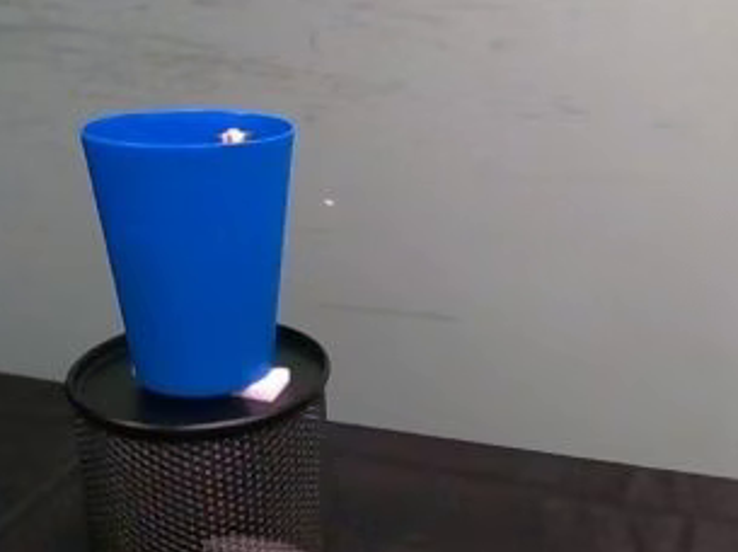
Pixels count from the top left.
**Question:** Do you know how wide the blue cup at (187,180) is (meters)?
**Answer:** about 0.05 meters

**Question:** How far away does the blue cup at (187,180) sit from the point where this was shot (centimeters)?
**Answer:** about 26 centimeters

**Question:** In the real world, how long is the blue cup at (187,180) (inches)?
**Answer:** about 4 inches

